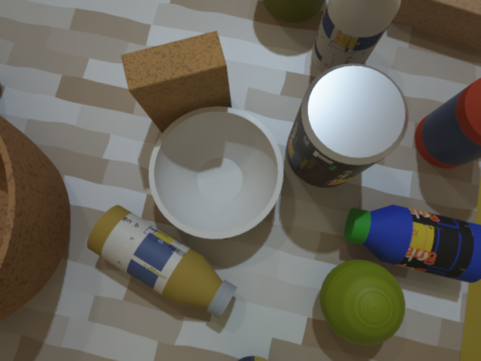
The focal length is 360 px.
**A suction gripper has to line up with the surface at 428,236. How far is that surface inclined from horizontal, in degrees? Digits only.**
5

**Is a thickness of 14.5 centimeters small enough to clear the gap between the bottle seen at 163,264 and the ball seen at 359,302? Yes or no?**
no

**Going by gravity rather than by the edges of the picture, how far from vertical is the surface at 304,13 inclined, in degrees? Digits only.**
4

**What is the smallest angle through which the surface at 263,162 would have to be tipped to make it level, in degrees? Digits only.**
54

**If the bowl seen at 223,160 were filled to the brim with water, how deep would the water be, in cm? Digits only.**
4.4

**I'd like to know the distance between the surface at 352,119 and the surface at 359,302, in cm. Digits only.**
13.5

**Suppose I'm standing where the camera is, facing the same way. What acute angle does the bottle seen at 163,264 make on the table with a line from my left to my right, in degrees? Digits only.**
30

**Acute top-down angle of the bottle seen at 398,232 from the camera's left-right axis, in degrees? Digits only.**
14

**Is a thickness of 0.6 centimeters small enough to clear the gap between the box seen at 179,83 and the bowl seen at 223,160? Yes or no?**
no

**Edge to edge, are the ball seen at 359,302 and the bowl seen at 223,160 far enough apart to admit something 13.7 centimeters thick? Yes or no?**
no

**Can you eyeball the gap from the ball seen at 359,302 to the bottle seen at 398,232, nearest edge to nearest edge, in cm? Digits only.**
0.6

